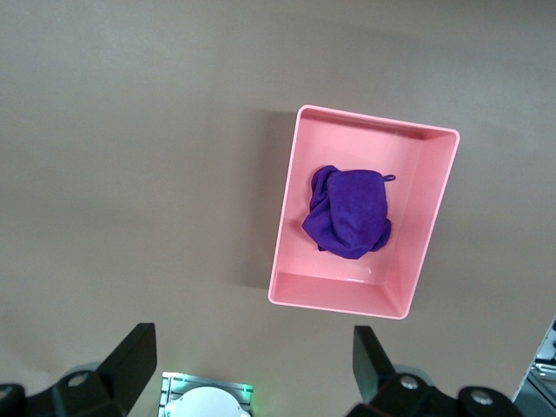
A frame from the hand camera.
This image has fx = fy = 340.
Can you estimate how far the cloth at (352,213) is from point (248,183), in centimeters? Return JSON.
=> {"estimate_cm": 19.0}
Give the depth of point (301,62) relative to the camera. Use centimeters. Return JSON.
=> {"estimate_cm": 54.9}
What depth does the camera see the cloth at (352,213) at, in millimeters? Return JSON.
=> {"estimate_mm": 583}
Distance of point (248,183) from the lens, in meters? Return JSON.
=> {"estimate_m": 0.606}
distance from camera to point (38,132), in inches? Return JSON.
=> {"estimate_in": 22.5}
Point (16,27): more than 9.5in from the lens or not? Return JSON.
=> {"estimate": true}
